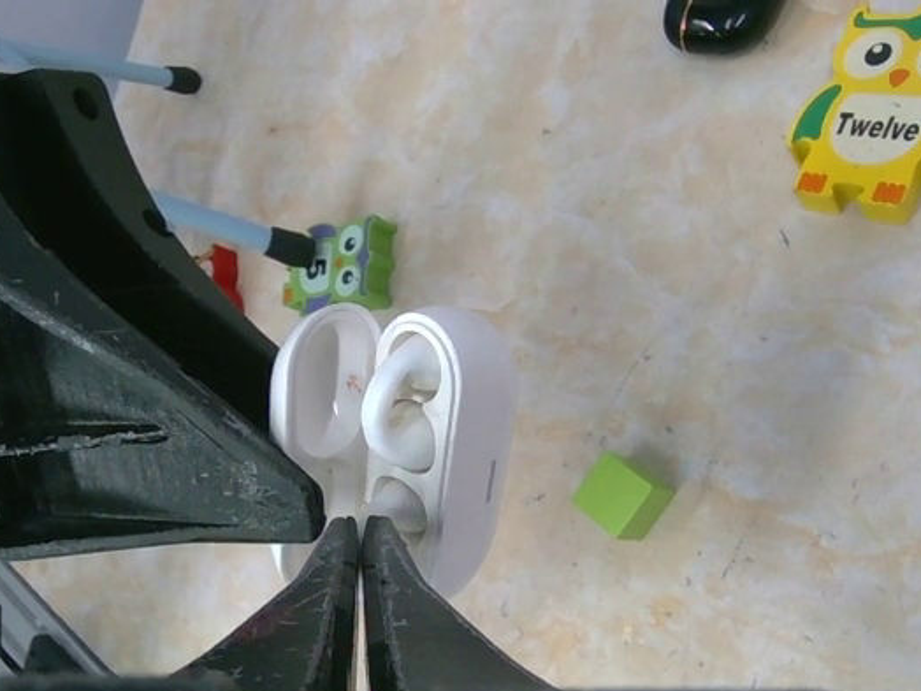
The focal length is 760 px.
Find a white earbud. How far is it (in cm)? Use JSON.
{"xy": [396, 426], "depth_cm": 14.7}
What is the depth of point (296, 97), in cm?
49.9
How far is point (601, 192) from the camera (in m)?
0.344
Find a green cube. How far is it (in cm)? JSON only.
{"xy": [623, 496], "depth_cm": 29.1}
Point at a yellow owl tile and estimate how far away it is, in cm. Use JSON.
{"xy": [883, 132], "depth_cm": 25.8}
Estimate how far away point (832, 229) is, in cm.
28.0
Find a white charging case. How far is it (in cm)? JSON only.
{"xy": [338, 350], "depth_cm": 15.2}
